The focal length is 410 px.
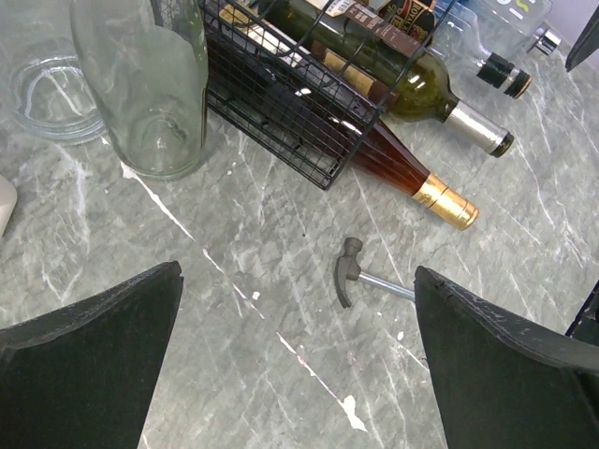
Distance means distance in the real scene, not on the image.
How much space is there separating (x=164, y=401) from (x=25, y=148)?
0.251 meters

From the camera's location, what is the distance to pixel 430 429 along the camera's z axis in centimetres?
36.0

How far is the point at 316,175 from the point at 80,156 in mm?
221

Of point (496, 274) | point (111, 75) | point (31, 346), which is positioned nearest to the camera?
point (31, 346)

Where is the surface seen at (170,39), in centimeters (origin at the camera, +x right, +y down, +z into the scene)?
(-7.7, -11.1, 24.5)

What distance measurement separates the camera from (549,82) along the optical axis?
21.44 inches

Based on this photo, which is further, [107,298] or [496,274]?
[496,274]

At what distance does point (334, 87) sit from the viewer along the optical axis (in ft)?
1.190

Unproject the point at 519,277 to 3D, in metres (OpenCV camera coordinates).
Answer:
(0.242, 0.058, 0.432)

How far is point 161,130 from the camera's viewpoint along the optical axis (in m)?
0.307

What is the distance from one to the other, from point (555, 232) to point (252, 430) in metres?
0.399

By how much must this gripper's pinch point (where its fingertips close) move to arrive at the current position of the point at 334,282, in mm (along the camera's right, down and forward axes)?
(34, 36, 234)

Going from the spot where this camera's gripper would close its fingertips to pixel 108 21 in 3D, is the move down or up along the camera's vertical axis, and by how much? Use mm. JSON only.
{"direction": "up", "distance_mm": 131}

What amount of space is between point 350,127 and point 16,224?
0.970 ft

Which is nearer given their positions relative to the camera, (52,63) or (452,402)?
(452,402)

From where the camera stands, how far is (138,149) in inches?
12.76

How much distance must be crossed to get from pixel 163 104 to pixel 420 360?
313 millimetres

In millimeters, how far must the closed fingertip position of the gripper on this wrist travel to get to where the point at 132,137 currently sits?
221

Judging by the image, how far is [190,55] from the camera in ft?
0.862

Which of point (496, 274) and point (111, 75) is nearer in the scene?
point (111, 75)

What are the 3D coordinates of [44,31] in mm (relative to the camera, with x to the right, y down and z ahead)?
(-208, -158, 335)

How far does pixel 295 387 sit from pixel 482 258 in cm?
24.1

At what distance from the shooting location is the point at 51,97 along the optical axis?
1.208 ft

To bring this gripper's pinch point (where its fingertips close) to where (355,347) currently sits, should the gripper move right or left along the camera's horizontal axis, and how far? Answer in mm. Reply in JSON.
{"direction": "right", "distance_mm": 52}

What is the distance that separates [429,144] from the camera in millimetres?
462

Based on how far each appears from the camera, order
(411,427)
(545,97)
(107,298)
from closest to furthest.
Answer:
(107,298)
(411,427)
(545,97)

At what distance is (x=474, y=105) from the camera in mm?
498
